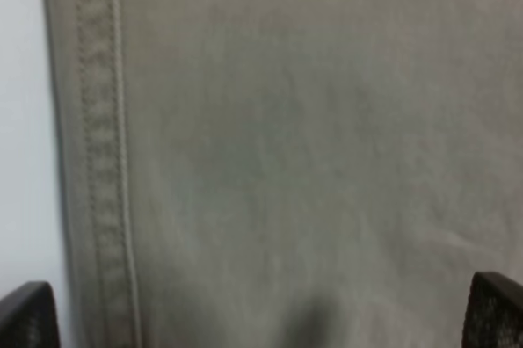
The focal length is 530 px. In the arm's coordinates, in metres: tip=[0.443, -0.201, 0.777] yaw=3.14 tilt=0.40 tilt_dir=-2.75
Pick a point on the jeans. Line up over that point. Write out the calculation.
Jeans: pixel (294, 162)
Spot straight below the gripper: (215, 270)
Gap right in the image ≈ 0.024 m
Gap up in the image ≈ 0.027 m
Image right, in the arm's axes = (cos(yaw), sin(yaw)) = (cos(3.14), sin(3.14)) = (-1.000, 0.002)
Image up, in the arm's axes = (-sin(yaw), cos(yaw)) = (-0.002, -1.000)
Move = gap right × image right + gap up × image up = 0.024 × (-1.000, 0.002) + 0.027 × (-0.002, -1.000) = (-0.024, -0.027) m
Goal = tip + move = (0.443, -0.201) + (-0.024, -0.027) = (0.419, -0.228) m
Length of the move = √((-0.024)² + (-0.027)²) = 0.036 m
Lined up already (within 0.02 m)? 0.036 ≥ 0.02, so no
